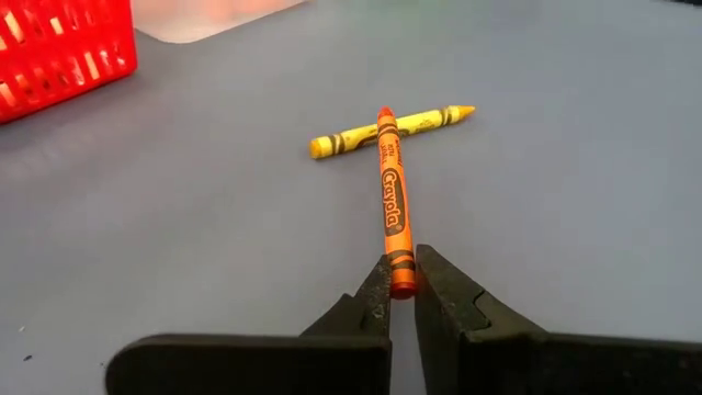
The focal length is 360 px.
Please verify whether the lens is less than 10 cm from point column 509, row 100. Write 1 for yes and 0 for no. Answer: 0
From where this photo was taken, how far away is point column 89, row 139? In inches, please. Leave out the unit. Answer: 6.0
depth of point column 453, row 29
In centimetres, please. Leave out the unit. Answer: 26.6
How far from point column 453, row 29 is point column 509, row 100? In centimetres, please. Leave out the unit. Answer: 9.7
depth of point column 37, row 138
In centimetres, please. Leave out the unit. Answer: 15.0
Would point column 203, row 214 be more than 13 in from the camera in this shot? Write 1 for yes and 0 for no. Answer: 0
